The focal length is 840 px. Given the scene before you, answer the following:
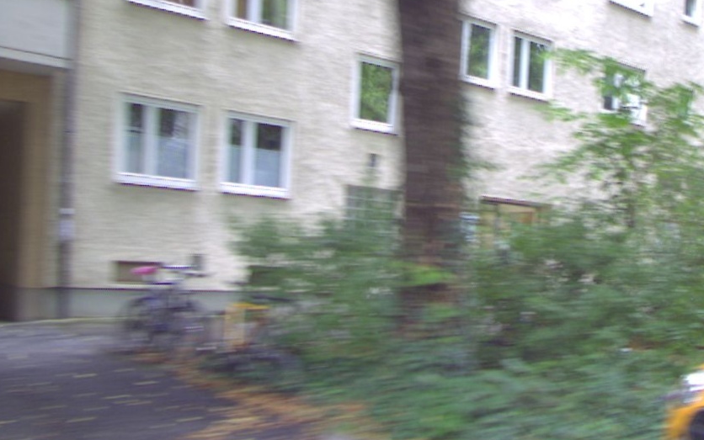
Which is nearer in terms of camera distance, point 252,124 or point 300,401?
point 300,401

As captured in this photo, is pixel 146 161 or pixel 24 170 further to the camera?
pixel 146 161

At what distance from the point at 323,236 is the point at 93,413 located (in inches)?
98.9

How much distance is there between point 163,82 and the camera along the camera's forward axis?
14161mm

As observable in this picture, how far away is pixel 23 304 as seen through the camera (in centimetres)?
1297

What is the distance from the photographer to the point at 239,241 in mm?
9090

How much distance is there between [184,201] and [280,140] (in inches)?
99.4

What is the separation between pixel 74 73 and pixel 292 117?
3.82 meters

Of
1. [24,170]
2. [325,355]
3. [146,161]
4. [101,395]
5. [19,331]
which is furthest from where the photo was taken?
[146,161]

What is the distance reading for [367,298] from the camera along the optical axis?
723 cm

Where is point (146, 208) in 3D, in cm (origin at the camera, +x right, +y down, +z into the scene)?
(-331, -17, 1397)

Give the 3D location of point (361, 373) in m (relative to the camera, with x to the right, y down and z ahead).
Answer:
(0.10, 1.35, 7.61)

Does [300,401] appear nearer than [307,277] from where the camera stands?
Yes

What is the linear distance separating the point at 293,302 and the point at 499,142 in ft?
36.0

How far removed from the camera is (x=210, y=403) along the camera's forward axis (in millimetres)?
7079

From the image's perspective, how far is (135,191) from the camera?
1389cm

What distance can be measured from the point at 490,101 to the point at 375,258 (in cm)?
1145

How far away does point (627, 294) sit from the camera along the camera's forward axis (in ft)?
24.2

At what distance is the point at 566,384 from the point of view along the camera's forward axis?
6.78 m

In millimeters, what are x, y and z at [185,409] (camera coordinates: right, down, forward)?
(-1357, 1513, 6962)

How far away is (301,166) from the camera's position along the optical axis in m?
15.6

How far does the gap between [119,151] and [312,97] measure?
3723mm

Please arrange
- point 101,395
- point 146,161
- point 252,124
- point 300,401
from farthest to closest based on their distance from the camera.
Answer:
point 252,124 > point 146,161 > point 101,395 > point 300,401
